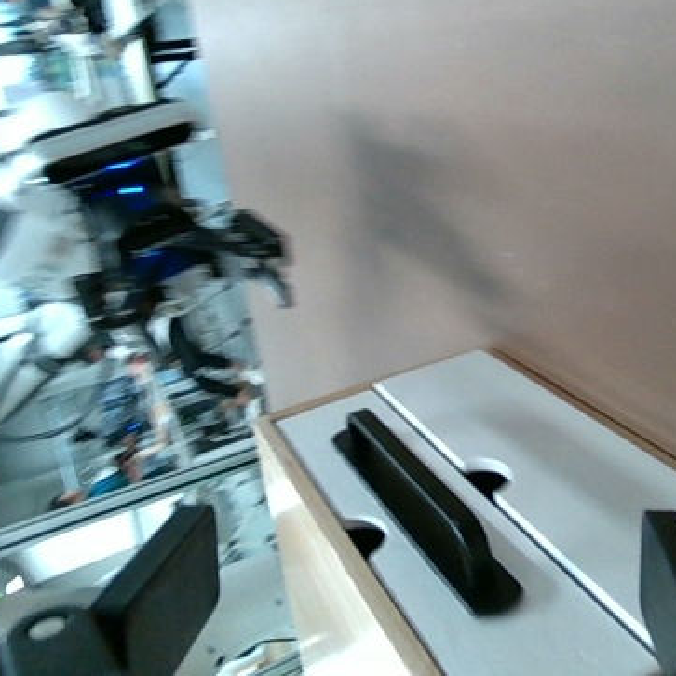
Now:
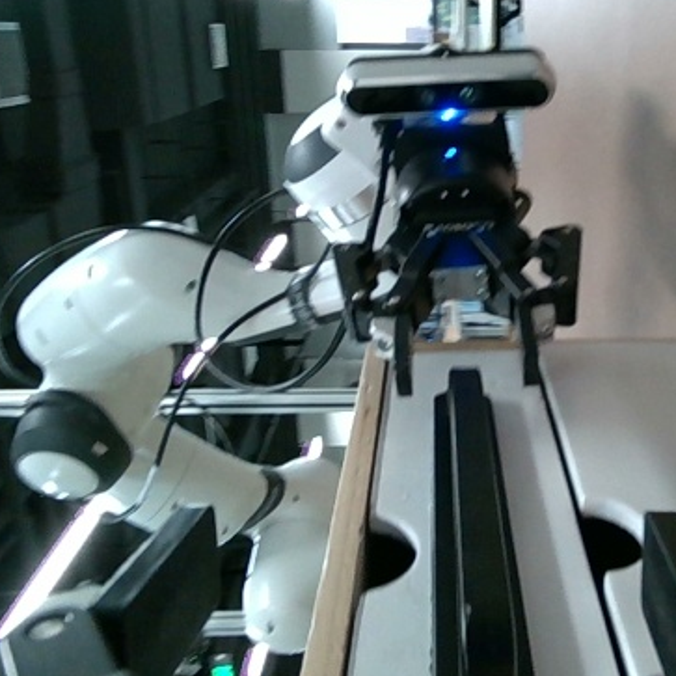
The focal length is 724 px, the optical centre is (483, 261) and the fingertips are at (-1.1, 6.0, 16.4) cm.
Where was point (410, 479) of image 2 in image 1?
[349, 491]
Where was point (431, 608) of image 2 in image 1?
[414, 547]
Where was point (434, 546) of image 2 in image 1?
[395, 518]
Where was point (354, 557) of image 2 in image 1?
[350, 542]
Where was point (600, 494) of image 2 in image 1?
[472, 457]
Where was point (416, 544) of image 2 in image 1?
[379, 524]
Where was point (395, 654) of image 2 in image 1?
[409, 575]
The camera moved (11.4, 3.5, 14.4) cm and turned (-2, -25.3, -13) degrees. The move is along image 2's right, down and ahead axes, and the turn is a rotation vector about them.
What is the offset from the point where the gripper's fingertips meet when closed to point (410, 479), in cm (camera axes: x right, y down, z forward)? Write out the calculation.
Same point in image 1: (349, 491)
Lens distortion: small
Corrected for the turn = (349, 491) rotated by (2, 25.3, 13) degrees = (625, 465)
Parallax in x = 625 − 410 = 215 px
Pixels from centre = 625 − 483 = 142 px
Depth = (focal length × move right − pixels from centre × move ahead) / parallax = (724 × 11.4 − 142 × 14.4) / 215 = (8253.6 − 2044.8) / 215 = 6208.8 / 215 = 28.9 cm
Right of the camera = (x − centre x) × depth / focal length = (410 − 483) × 28.9 / 724 = -2.9 cm
Down from the camera = (y − centre y) × depth / focal length = (479 − 261) × 28.9 / 724 = 8.7 cm
Offset = (right, down, depth) − fingertips = (-2.9, 8.7, 28.9) − (-1.1, 6.0, 16.4) = (-1.8, 2.7, 12.5) cm
Between the fingers? no
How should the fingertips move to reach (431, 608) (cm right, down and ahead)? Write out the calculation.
Same point in image 1: (414, 547)
Lens distortion: small
Corrected for the turn = (414, 547) rotated by (2, 25.3, 13) degrees = (676, 542)
Parallax in x = 676 − 431 = 245 px
Pixels from centre = 676 − 483 = 193 px
Depth = (focal length × move right − pixels from centre × move ahead) / parallax = (724 × 11.4 − 193 × 14.4) / 245 = (8253.6 − 2779.2) / 245 = 5474.4 / 245 = 22.3 cm
Right of the camera = (x − centre x) × depth / focal length = (431 − 483) × 22.3 / 724 = -1.6 cm
Down from the camera = (y − centre y) × depth / focal length = (608 − 261) × 22.3 / 724 = 10.7 cm
Offset = (right, down, depth) − fingertips = (-1.6, 10.7, 22.3) − (-1.1, 6.0, 16.4) = (-0.5, 4.7, 5.9) cm
Between the fingers? no
